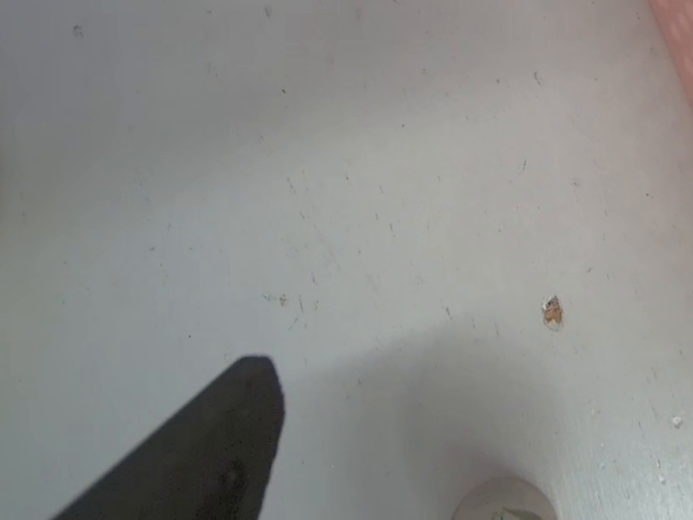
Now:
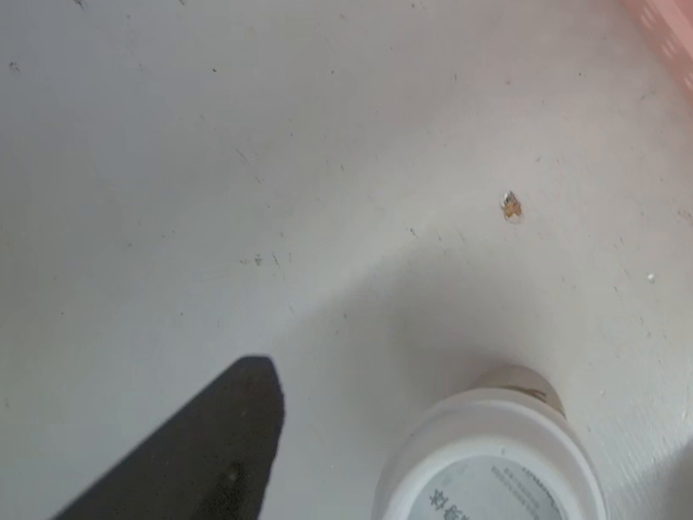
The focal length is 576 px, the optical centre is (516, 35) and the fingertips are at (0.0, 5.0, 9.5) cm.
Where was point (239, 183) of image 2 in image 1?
[281, 213]
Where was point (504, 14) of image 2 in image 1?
[587, 115]
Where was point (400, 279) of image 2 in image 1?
[424, 358]
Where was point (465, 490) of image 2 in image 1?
out of view
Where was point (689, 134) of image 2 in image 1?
out of view
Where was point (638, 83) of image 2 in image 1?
out of view
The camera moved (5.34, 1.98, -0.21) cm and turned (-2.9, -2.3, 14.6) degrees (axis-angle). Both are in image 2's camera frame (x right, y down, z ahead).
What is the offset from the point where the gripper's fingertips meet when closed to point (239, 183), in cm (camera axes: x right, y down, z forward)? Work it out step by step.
In image 1: (281, 213)
Lens distortion: small
Without the rotation = (281, 213) rotated by (2.9, 2.3, -14.6) degrees = (358, 228)
Disparity in x = 358 - 239 = 119 px
Pixels from centre = 358 - 516 = -158 px
Depth = (focal length × move right - pixels from centre × move ahead) / disparity = (576 × 5.34 - (-158) × (-0.21)) / 119 = (3075.84 - 33.18) / 119 = 3042.66 / 119 = 25.6 cm
Right of the camera ≈ -12.4 cm
Down from the camera ≈ 6.2 cm
Offset = (right, down, depth) - fingertips = (-12.4, 6.2, 25.6) - (0.0, 5.0, 9.5) = (-12.4, 1.2, 16.1) cm
Between the fingers? no
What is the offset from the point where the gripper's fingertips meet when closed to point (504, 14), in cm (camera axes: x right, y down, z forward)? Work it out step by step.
In image 1: (587, 115)
Lens distortion: small
Without the rotation = (587, 115) rotated by (2.9, 2.3, -14.6) degrees = (624, 63)
Disparity in x = 624 - 504 = 120 px
Pixels from centre = 624 - 516 = 108 px
Depth = (focal length × move right - pixels from centre × move ahead) / disparity = (576 × 5.34 - 108 × (-0.21)) / 120 = (3075.84 - (-22.68)) / 120 = 3098.52 / 120 = 25.8 cm
Right of the camera = (x - centre x) × depth / focal length = (504 - 516) × 25.8 / 576 = -0.5 cm
Down from the camera = (y - centre y) × depth / focal length = (14 - 35) × 25.8 / 576 = -0.9 cm
Offset = (right, down, depth) - fingertips = (-0.5, -0.9, 25.8) - (0.0, 5.0, 9.5) = (-0.5, -5.9, 16.3) cm
Between the fingers? no
